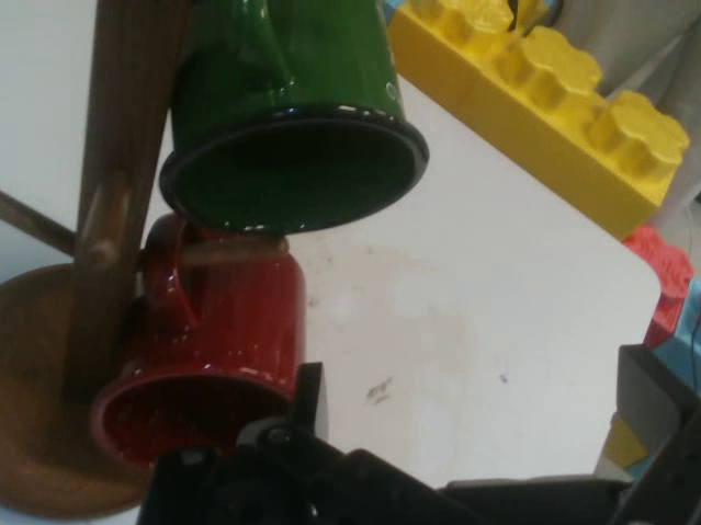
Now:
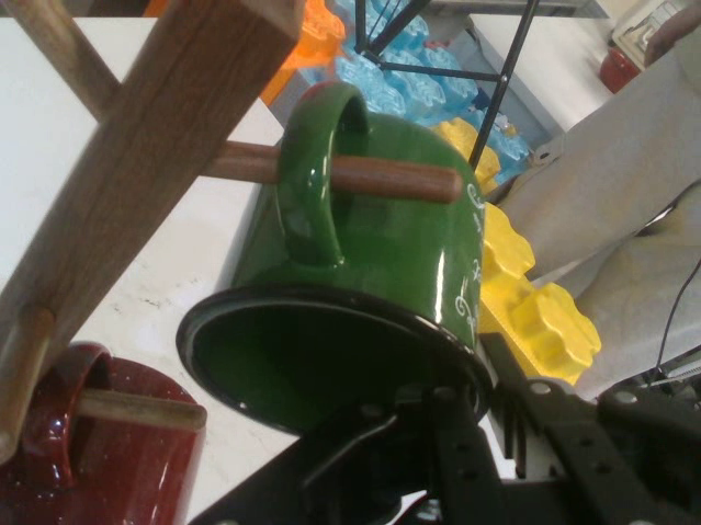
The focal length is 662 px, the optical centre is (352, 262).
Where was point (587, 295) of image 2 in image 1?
[669, 94]
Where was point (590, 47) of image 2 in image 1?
out of view
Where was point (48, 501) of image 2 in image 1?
[179, 340]
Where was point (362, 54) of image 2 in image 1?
out of view
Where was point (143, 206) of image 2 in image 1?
[160, 46]
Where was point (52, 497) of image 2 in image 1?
[181, 336]
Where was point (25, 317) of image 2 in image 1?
[105, 177]
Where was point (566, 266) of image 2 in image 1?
[641, 72]
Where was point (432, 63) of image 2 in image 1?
out of view
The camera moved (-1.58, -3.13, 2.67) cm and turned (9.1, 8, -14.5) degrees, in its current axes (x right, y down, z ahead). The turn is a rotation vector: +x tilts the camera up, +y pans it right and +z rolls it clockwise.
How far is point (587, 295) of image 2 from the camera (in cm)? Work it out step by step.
Same point in image 1: (669, 94)
Lens distortion: small
Without the rotation = (669, 94) rotated by (-9.1, -8, 14.5) degrees = (574, 274)
Shift in y = 274 - 295 = -21 px
Pixels from centre = 274 - 262 = 12 px
Depth = (focal length × move down - pixels from centre × move ahead) / shift = (662 × (-3.13) - 12 × 2.67) / (-21) = (-2072.06 - 32.04) / (-21) = -2104.1 / (-21) = 100.2 cm
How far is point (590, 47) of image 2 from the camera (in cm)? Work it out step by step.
Same point in image 1: out of view, so can't triangulate
Depth by eye ≈ 189.7 cm
